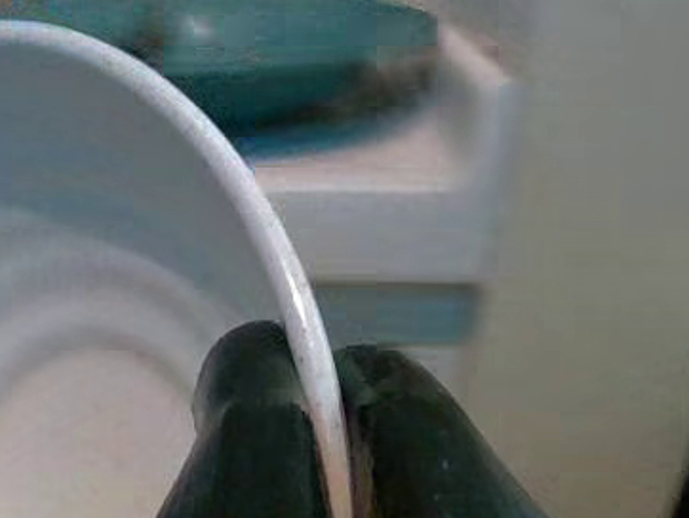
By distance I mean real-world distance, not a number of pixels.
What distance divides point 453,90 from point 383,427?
9.32 inches

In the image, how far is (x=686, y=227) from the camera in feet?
0.90

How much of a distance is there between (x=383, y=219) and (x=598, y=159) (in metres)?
0.07

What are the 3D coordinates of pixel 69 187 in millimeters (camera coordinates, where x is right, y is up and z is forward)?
(-49, 13, 135)

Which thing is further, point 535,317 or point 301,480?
point 535,317

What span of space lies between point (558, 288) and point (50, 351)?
191 mm

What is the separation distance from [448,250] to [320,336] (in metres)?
0.20

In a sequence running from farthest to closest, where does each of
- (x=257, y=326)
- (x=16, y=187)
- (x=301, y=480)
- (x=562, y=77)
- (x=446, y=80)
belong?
1. (x=446, y=80)
2. (x=562, y=77)
3. (x=16, y=187)
4. (x=257, y=326)
5. (x=301, y=480)

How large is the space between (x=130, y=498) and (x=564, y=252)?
0.619 ft

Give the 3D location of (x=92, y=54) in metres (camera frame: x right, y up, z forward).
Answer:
(-0.034, 0.027, 0.103)

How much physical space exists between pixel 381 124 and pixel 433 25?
0.04 m

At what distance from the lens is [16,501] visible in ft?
0.48

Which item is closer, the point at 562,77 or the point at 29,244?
the point at 29,244

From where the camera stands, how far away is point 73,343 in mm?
145

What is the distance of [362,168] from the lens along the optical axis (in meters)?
0.27

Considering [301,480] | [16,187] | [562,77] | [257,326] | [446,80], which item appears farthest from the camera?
[446,80]

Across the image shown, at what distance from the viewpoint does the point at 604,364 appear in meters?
0.30

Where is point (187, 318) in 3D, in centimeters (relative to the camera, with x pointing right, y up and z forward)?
(-2.7, -1.0, 13.0)

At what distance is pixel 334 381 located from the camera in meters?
0.08

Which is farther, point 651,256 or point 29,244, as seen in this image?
point 651,256

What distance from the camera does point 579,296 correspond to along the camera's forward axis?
0.937 ft

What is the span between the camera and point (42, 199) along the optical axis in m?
0.14

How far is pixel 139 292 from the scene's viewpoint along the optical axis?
0.447 ft
